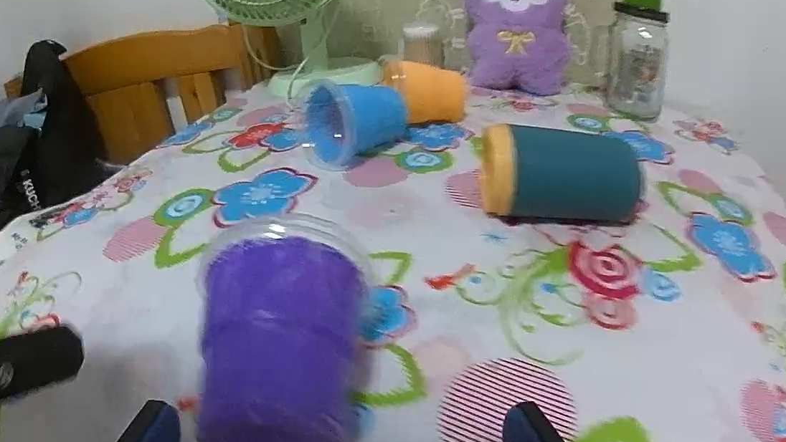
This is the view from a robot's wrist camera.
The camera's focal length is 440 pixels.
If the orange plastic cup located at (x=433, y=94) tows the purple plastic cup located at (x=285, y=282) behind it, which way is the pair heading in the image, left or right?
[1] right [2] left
[1] right

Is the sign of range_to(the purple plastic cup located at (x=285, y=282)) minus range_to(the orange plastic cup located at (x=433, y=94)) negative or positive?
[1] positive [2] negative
[2] negative

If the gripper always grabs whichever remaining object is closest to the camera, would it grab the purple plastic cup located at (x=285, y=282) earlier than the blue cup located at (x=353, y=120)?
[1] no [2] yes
[2] yes

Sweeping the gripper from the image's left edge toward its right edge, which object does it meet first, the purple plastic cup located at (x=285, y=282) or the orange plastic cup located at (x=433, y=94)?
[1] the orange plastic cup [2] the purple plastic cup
[2] the purple plastic cup

